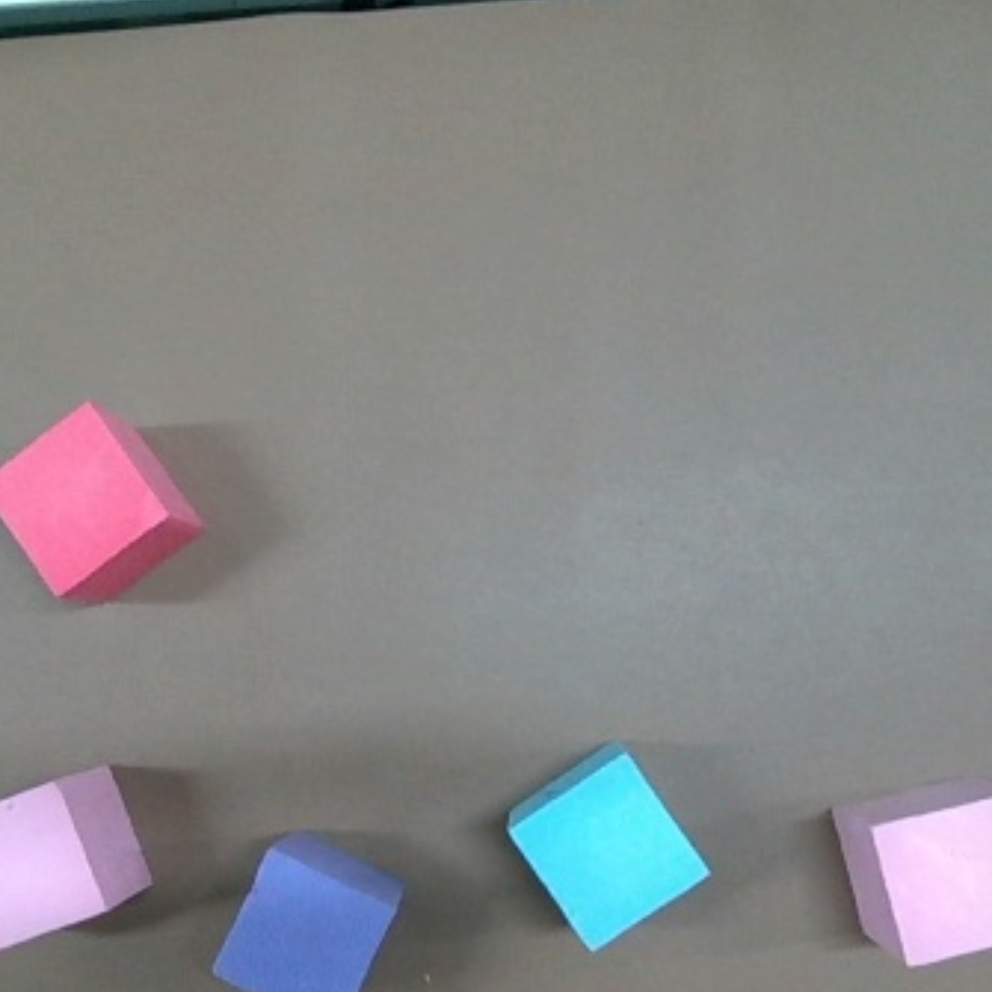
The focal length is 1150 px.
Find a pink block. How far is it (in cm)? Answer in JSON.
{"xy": [87, 501], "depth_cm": 47.5}
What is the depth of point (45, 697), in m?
0.538
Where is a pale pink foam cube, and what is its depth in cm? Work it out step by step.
Position in the image: (949, 880)
Edges: (927, 788), (966, 952)
Size in pixels = √((966 - 927)² + (952 - 788)²) = 169 px
Real size ≈ 6.8 cm
Distance from the camera = focal length × real size / size in pixels = 1150 × 6.8 / 169 = 46.3 cm
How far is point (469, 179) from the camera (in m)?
0.525
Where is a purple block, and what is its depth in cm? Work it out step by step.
Position in the image: (318, 910)
Edges: (248, 899), (371, 956)
Size in pixels = √((371 - 248)² + (956 - 899)²) = 136 px
Real size ≈ 5.6 cm
Distance from the camera = focal length × real size / size in pixels = 1150 × 5.6 / 136 = 47.4 cm
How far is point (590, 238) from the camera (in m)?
0.522
